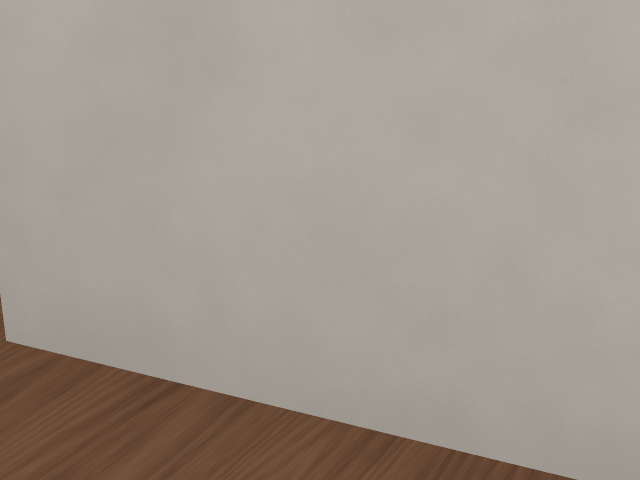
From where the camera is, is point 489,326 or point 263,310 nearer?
point 489,326

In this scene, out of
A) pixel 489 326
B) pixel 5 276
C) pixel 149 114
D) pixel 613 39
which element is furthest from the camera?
pixel 5 276

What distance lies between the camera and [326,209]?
1.004ft

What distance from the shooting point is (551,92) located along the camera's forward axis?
0.266 m

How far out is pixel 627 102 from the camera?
0.259 metres

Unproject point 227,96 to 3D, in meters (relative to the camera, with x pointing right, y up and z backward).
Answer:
(-0.028, 0.043, -0.307)

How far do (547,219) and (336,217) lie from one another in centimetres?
6.4

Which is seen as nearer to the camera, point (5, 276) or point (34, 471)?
point (34, 471)

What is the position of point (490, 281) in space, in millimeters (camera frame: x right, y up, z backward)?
(49, -12, -292)

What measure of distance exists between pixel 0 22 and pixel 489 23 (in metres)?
0.164

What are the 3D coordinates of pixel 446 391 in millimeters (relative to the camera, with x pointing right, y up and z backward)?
(39, -46, -311)

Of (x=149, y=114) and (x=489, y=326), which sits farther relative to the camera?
(x=149, y=114)

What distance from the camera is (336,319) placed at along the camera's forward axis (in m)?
0.318

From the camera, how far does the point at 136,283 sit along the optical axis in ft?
1.138

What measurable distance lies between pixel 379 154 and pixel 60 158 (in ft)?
0.380

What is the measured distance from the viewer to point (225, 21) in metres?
0.298

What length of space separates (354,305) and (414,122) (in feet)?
0.206

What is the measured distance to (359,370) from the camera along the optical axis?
1.054ft

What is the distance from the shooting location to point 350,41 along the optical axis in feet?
0.932

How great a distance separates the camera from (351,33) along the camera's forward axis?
11.15 inches

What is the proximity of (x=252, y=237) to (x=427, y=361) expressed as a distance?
0.067 m

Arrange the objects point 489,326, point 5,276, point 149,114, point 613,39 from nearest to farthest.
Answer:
1. point 613,39
2. point 489,326
3. point 149,114
4. point 5,276

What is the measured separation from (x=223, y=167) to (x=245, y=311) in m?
0.049
